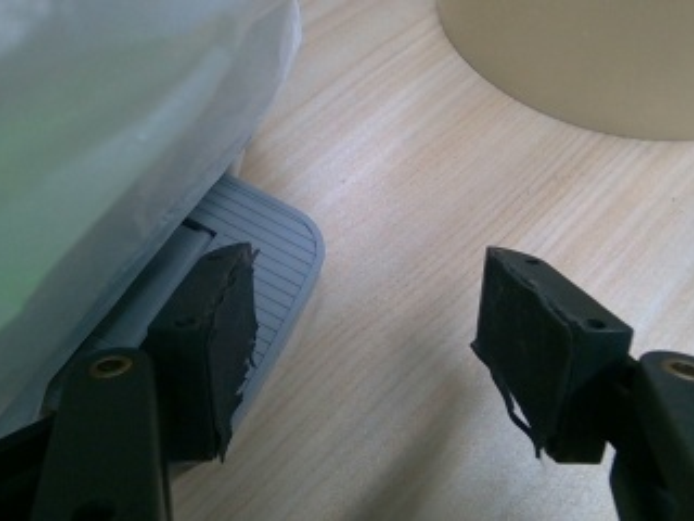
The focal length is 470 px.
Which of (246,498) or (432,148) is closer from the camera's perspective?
(246,498)

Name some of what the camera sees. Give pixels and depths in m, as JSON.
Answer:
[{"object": "bin pedal", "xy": [265, 244], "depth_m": 0.127}]

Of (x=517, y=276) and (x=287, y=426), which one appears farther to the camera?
(x=287, y=426)

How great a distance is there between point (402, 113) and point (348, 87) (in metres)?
0.021

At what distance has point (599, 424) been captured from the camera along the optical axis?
2.86 inches

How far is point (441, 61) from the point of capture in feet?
0.559

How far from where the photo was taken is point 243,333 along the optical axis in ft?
0.291

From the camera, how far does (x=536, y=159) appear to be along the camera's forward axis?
15.0 cm

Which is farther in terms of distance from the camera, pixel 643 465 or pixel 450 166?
pixel 450 166

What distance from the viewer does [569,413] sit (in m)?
0.072

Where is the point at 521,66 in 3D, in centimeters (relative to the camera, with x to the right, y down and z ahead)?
(5.7, -6.3, 15.4)

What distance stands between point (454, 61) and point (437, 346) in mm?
108

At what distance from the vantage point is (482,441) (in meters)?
0.109

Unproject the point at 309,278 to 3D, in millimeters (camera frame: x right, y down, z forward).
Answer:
(-10, 5, 123)

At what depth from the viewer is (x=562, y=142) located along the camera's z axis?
0.154 metres

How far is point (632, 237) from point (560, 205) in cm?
2.1

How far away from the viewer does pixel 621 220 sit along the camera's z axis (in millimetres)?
140
